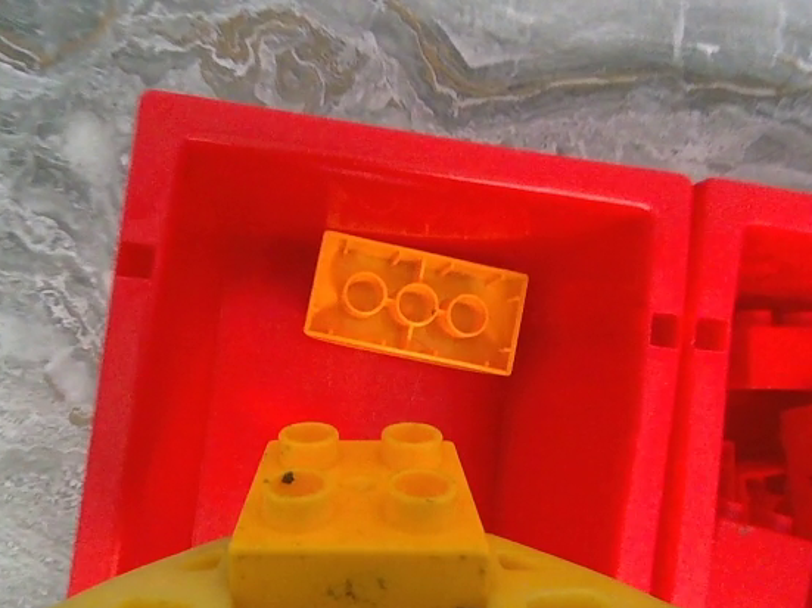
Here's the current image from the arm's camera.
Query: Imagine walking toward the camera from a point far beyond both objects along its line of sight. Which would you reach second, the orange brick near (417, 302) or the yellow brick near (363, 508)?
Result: the yellow brick
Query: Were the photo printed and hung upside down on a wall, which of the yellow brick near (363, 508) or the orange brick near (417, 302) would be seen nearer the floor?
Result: the orange brick
